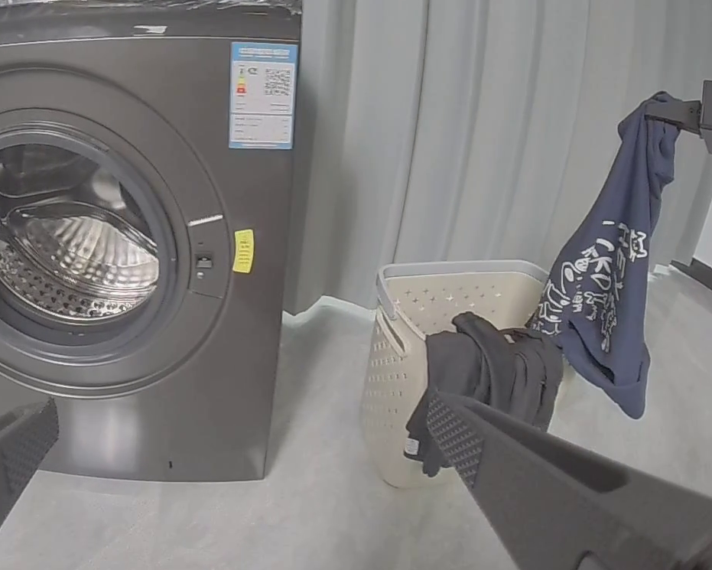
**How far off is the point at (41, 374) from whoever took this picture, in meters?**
0.459 m from the camera.

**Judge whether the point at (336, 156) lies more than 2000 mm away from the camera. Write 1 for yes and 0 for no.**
0

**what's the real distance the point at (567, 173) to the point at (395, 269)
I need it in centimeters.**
approx 88.7 cm

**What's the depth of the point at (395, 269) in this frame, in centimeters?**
The depth is 77.8 cm.

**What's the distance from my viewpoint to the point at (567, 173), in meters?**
It's roughly 1.293 m from the lens.

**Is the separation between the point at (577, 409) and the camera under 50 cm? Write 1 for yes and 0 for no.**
0

